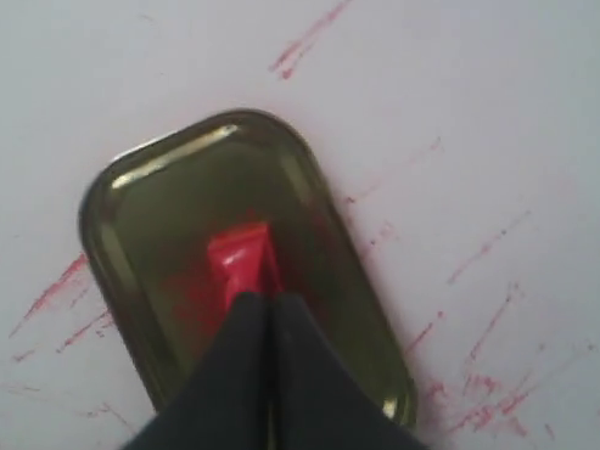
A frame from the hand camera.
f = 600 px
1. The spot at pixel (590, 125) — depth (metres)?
Around 0.217 m.
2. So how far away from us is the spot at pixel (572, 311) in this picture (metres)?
Around 0.220 m.
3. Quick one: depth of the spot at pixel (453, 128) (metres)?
Around 0.214 m.
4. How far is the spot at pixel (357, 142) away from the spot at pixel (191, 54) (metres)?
Around 0.066 m.
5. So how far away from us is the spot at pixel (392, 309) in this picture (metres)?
Around 0.215 m.
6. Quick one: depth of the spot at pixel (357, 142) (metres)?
Around 0.212 m.
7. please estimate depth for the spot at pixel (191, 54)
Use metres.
Around 0.207 m.
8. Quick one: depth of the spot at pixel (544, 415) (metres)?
Around 0.221 m.
